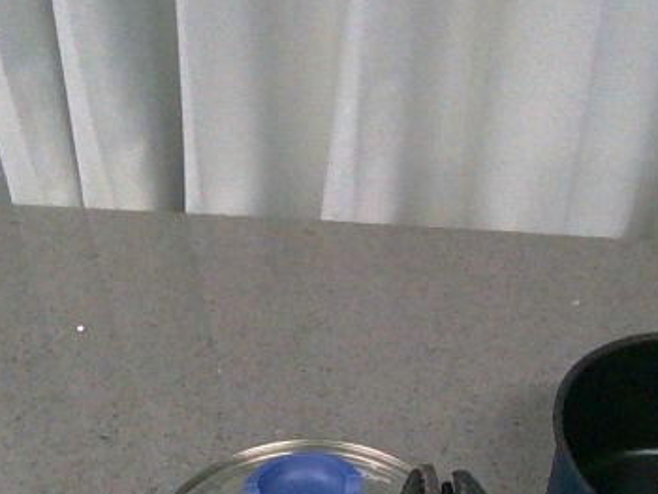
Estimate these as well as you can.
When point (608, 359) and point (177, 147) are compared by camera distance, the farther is point (177, 147).
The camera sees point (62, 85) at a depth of 0.693 meters.
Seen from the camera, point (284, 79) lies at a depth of 0.670 meters.
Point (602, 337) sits 0.535 meters from the camera.
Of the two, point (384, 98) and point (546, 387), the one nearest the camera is point (546, 387).
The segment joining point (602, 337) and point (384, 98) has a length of 0.270 meters.
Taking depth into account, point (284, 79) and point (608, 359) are 0.399 meters apart.
